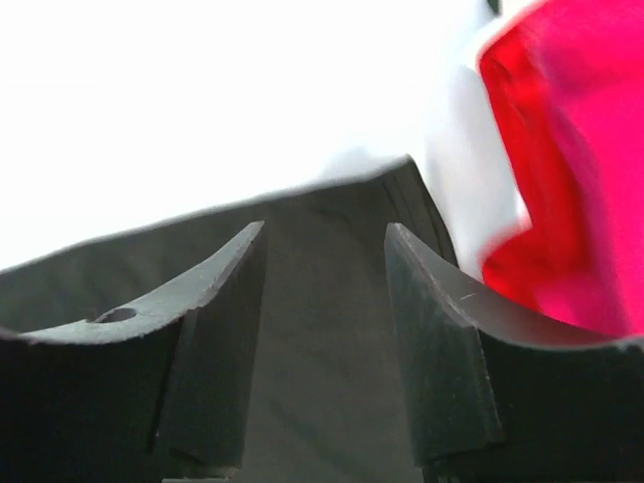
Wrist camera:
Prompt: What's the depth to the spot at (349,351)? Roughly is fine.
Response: 26 centimetres.

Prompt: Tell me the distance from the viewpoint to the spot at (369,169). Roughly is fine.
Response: 25 centimetres.

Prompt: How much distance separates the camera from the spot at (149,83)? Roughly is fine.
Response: 28 centimetres.

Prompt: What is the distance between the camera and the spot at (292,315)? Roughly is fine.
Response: 26 centimetres.

